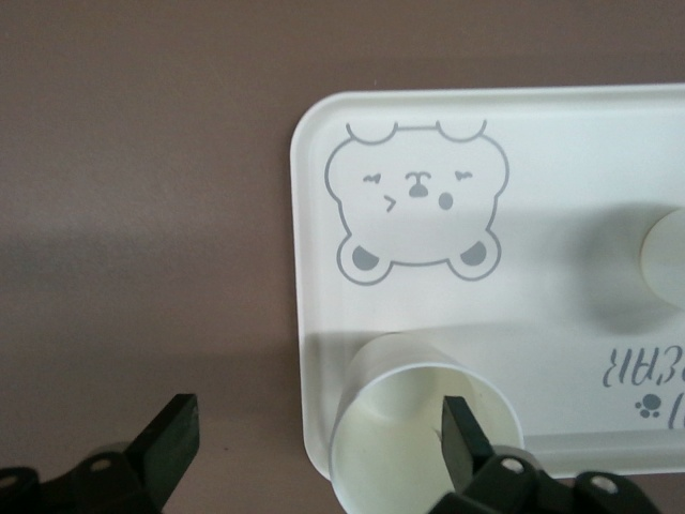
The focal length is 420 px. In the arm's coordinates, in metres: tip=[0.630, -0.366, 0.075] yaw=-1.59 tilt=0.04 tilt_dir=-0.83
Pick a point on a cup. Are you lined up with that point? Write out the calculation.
Cup: pixel (386, 463)
Where the gripper would land: (324, 361)
Offset right in the picture ≈ 0.033 m
Offset up in the picture ≈ -0.049 m
Picture right, in the arm's axes = (cos(yaw), sin(yaw)) = (cos(-1.59), sin(-1.59)) = (-0.019, -1.000)
Picture up, in the arm's axes = (-sin(yaw), cos(yaw)) = (1.000, -0.019)
Move = offset right × picture right + offset up × picture up = 0.033 × (-0.019, -1.000) + (-0.049) × (1.000, -0.019) = (-0.050, -0.032) m
Goal = tip + move = (0.630, -0.366) + (-0.050, -0.032) = (0.580, -0.398) m
Length of the move = √((-0.050)² + (-0.032)²) = 0.059 m
Lined up (within 0.02 m)? 0.059 ≥ 0.02, so no
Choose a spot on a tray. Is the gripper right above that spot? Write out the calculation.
Tray: pixel (476, 222)
Where the gripper would land: (324, 361)
Offset right in the picture ≈ 0.090 m
Offset up in the picture ≈ 0.079 m
Picture right, in the arm's axes = (cos(yaw), sin(yaw)) = (cos(-1.59), sin(-1.59)) = (-0.019, -1.000)
Picture up, in the arm's axes = (-sin(yaw), cos(yaw)) = (1.000, -0.019)
Move = offset right × picture right + offset up × picture up = 0.090 × (-0.019, -1.000) + 0.079 × (1.000, -0.019) = (0.077, -0.092) m
Goal = tip + move = (0.630, -0.366) + (0.077, -0.092) = (0.707, -0.458) m
Length of the move = √(0.077² + (-0.092)²) = 0.120 m
Lined up (within 0.02 m)? 0.120 ≥ 0.02, so no
